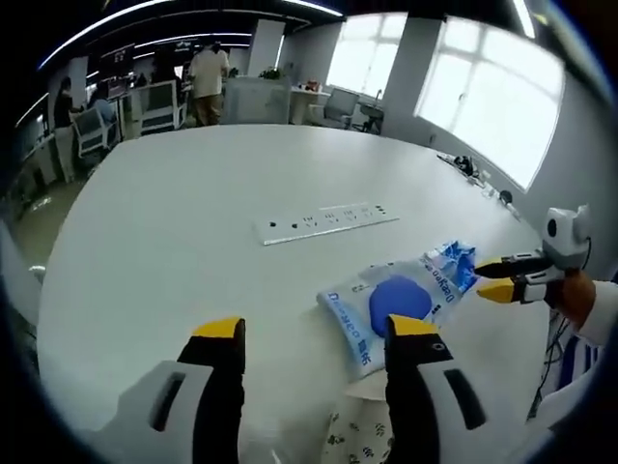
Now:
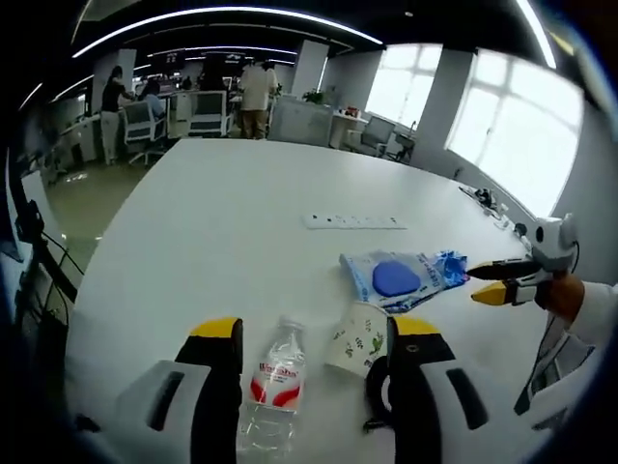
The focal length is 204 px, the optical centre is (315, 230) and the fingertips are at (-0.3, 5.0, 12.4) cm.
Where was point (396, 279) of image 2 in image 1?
[400, 302]
